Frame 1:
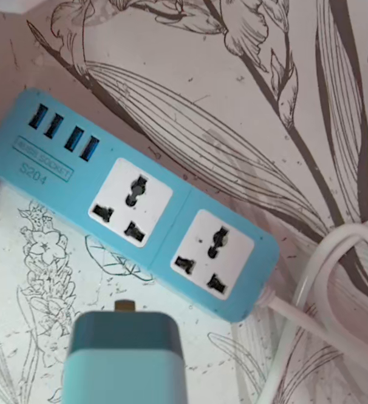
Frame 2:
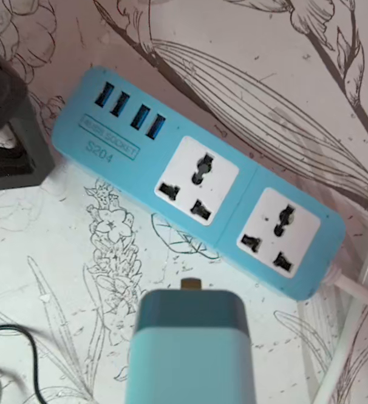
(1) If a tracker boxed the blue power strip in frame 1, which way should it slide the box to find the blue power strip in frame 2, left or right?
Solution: Right.
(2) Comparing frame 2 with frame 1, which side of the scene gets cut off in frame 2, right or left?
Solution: Right.
